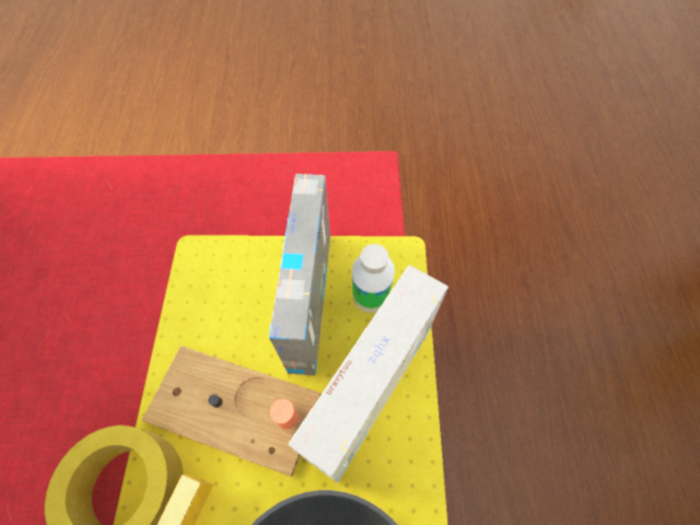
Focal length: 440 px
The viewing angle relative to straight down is 28 deg.
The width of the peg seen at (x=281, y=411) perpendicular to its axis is 2.4 centimeters.
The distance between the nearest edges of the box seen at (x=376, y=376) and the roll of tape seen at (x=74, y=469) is 12.9 centimeters.
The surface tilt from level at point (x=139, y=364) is 0 deg.
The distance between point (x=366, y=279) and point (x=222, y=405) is 21.4 centimeters.
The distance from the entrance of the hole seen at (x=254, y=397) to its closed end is 0.5 centimeters.
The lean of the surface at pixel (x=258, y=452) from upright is 90 deg.
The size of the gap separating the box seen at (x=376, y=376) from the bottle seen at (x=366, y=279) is 2.0 centimeters.
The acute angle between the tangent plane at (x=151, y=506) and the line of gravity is 89 deg.
